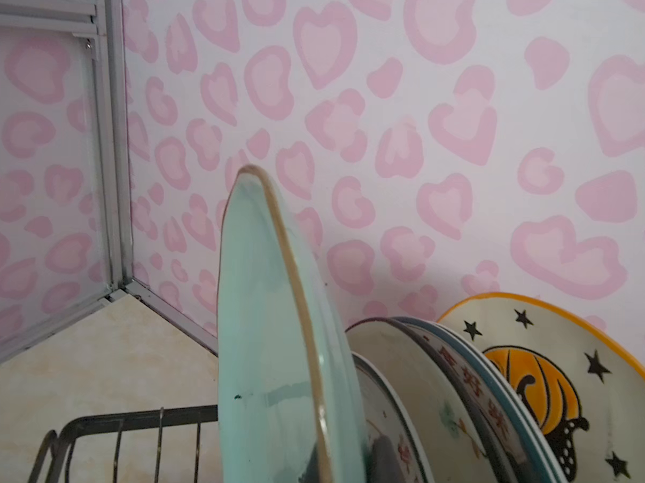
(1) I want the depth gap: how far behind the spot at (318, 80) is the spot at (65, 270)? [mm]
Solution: 223 mm
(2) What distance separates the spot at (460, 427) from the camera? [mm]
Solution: 134 mm
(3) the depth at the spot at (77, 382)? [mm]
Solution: 503 mm
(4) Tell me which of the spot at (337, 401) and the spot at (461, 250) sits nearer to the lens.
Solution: the spot at (337, 401)
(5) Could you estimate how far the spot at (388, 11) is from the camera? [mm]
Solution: 340 mm
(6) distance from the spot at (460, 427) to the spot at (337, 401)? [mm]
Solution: 90 mm
